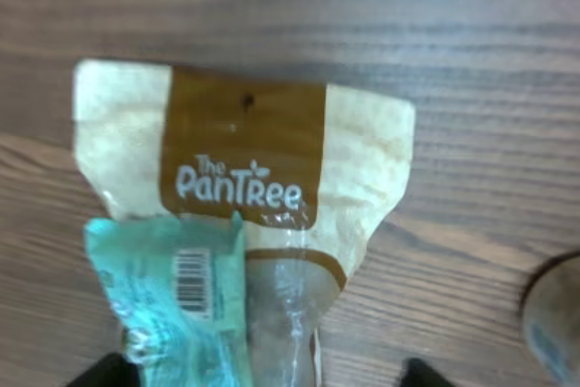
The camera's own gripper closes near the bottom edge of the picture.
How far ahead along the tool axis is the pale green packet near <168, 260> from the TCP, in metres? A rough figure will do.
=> Around 0.10 metres forward.
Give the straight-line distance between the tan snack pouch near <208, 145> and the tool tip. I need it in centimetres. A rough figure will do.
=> That's about 13 centimetres.
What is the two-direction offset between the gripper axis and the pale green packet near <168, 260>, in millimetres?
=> Move 40 millimetres left and 34 millimetres down.
